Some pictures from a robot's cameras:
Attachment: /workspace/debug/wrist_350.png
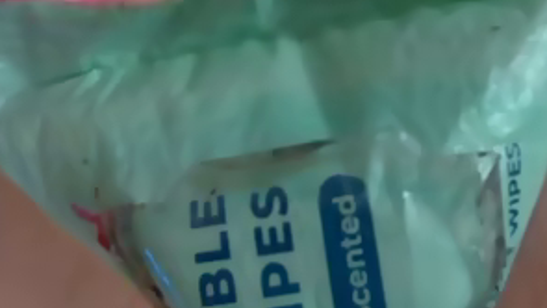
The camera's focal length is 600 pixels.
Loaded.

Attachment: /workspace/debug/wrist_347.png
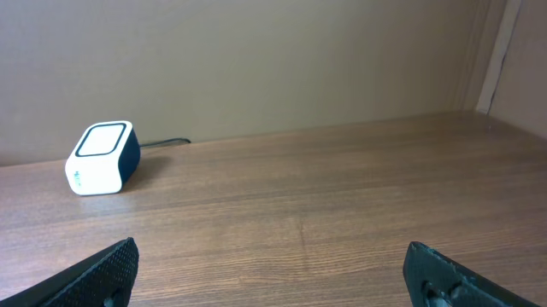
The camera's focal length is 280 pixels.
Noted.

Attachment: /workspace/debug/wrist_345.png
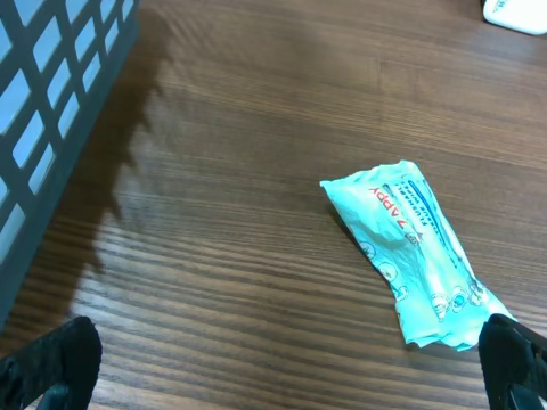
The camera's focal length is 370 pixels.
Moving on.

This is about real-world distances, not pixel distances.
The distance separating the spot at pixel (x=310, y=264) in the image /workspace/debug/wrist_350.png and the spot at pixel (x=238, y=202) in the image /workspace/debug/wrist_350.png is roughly 1.1 cm.
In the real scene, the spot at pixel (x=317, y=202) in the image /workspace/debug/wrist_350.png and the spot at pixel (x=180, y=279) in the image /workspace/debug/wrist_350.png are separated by 1.8 cm, point to point.
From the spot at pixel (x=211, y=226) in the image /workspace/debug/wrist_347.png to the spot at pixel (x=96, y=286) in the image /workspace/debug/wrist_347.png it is 30.5 cm.
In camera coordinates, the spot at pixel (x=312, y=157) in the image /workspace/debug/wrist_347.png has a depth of 51.2 cm.
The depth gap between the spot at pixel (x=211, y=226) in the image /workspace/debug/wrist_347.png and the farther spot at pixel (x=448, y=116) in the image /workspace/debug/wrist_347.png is 25.8 cm.
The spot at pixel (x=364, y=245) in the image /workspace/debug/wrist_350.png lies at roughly 6.7 cm from the camera.
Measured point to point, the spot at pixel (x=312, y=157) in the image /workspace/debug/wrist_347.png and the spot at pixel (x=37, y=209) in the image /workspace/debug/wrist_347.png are 46.6 cm apart.
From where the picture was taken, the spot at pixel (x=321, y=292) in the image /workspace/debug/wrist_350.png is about 6.6 cm away.
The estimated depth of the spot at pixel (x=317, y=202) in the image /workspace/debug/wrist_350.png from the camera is 6.8 cm.
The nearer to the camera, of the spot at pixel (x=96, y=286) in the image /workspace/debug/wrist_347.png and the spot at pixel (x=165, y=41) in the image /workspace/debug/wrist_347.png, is the spot at pixel (x=96, y=286) in the image /workspace/debug/wrist_347.png.
